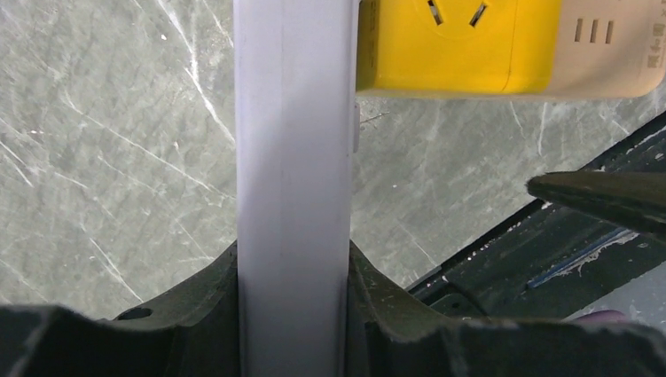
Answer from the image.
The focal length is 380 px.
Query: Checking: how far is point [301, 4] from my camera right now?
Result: I'd estimate 90mm.
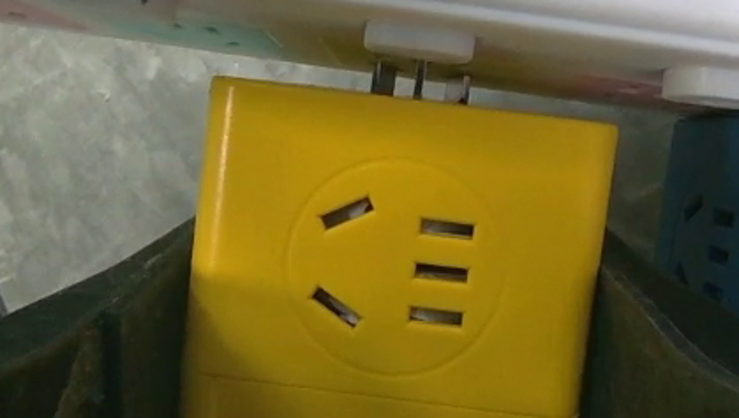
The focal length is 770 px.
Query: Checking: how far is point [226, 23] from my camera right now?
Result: I'd estimate 119mm.
